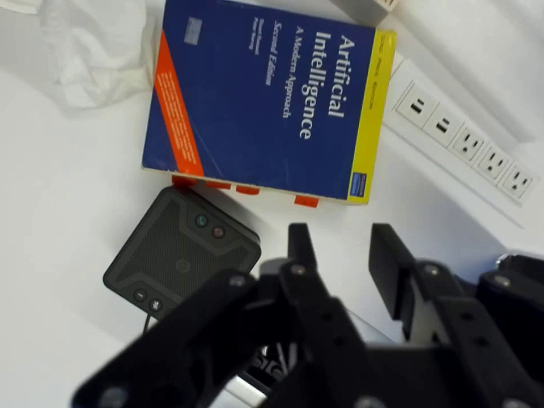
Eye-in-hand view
* **depth of the counter at (x=22, y=220) (inches):** 18.0
* **depth at the book at (x=260, y=102) (inches):** 16.9
* **viewer distance to the surface at (x=508, y=275) (inches):** 4.8
* **measured distance the book at (x=260, y=102) to the surface at (x=508, y=275) (inches):** 13.5
* **d(the surface at (x=424, y=222), the counter at (x=22, y=220)) (inches):** 18.3
* **dist the surface at (x=543, y=249) to the surface at (x=122, y=384) (inches):** 22.8
